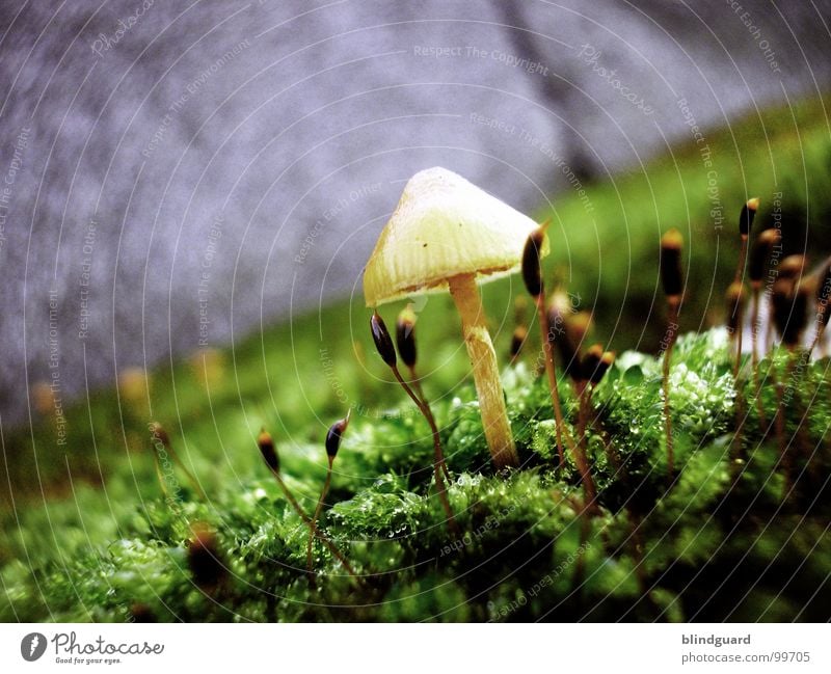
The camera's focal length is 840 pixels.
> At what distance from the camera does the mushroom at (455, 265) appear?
roughly 2.0in
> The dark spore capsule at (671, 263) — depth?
roughly 2.1in
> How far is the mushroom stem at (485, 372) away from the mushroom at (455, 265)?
roughly 0.4in
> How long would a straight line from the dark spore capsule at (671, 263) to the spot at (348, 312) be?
roughly 1.3in
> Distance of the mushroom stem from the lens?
roughly 2.3in
